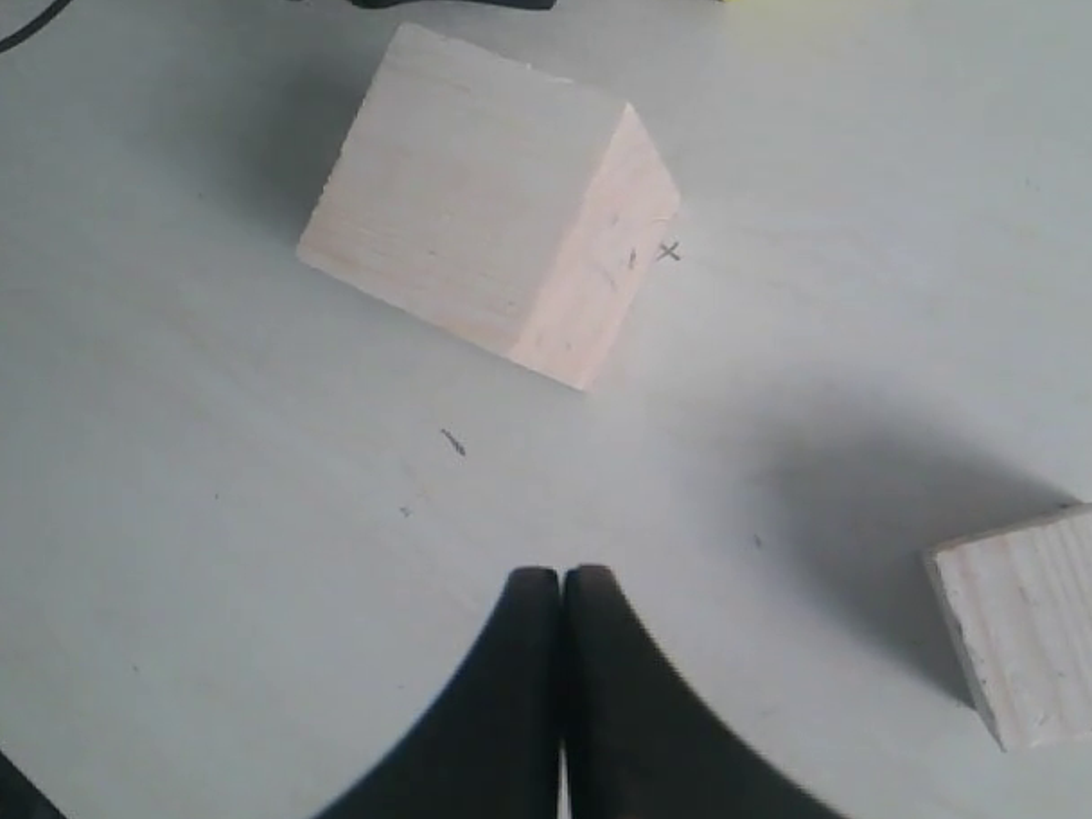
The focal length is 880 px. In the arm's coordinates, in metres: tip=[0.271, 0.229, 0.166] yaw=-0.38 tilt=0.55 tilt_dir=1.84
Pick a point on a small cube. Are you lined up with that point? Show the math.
Small cube: at (500, 202)
Going straight down, the gripper lands at: (740, 531)
Offset right in the picture ≈ -0.058 m
Offset up in the picture ≈ 0.095 m
Picture right, in the arm's axes = (cos(yaw), sin(yaw)) = (cos(-0.38), sin(-0.38)) = (0.929, -0.371)
Picture up, in the arm's axes = (-sin(yaw), cos(yaw)) = (0.371, 0.929)
Move = offset right × picture right + offset up × picture up = -0.058 × (0.929, -0.371) + 0.095 × (0.371, 0.929) = (-0.019, 0.110) m
Goal = tip + move = (0.271, 0.229) + (-0.019, 0.110) = (0.252, 0.339) m
Length of the move = √((-0.019)² + 0.110²) = 0.112 m
Lined up (within 0.02 m)? 0.112 ≥ 0.02, so no
